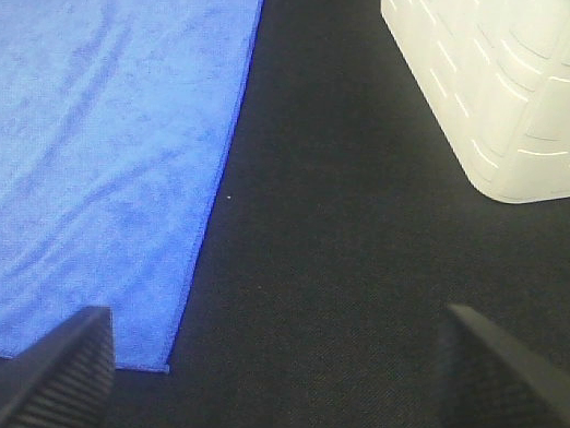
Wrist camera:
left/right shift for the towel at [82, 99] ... Left by 0.161 meters.
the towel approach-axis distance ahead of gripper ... 0.391 meters.
